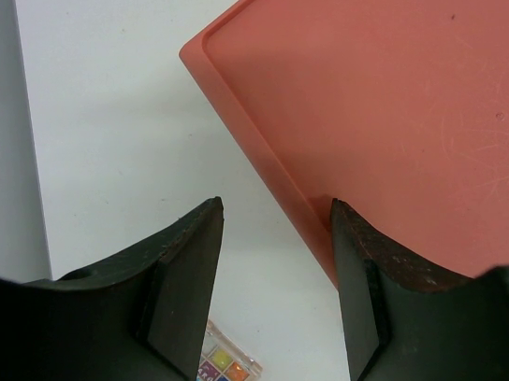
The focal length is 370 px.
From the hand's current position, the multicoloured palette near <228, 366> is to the left.
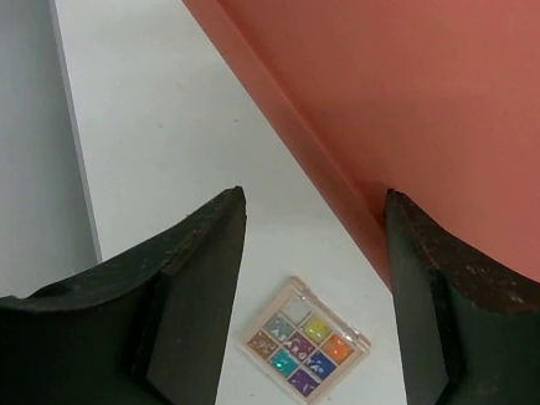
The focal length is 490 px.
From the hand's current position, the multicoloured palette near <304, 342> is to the left.
